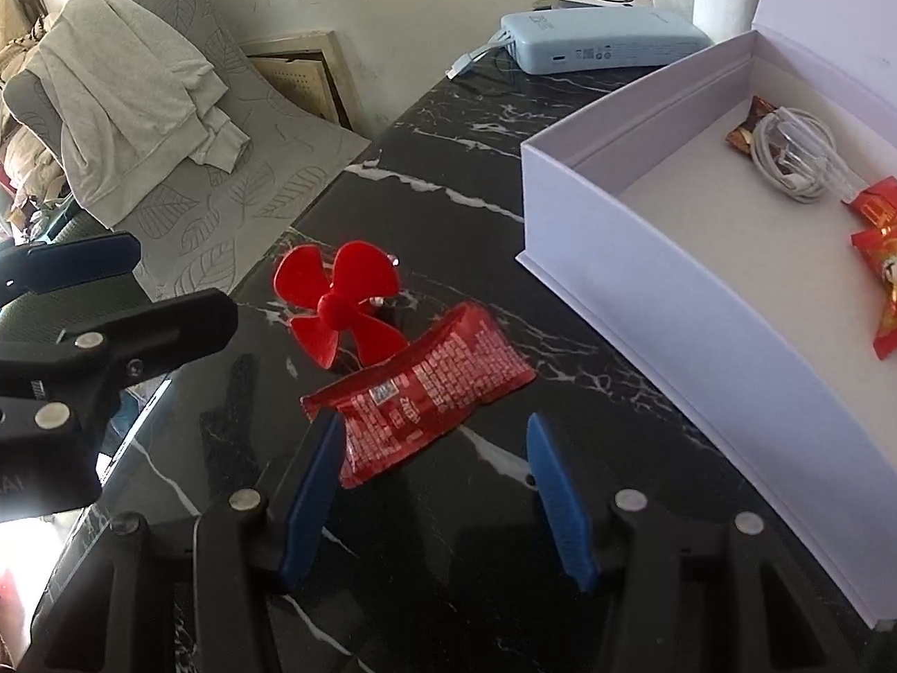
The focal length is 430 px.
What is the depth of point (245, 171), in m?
0.68
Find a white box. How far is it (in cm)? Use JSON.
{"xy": [686, 211], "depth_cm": 16.7}
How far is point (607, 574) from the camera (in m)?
0.06
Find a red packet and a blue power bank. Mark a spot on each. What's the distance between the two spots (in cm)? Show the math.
Red packet: pixel (397, 405), depth ≈ 14.1 cm
Blue power bank: pixel (551, 41), depth ≈ 23.4 cm
Offset across the image ≈ 22.4 cm
Depth offset = 23.4 − 14.1 = 9.3 cm
Distance = √(offset across the image² + depth offset²) = √(22.4² + 9.3²) = 24.3 cm
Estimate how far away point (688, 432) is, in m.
0.12
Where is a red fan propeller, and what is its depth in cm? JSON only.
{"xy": [362, 267], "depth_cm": 14.0}
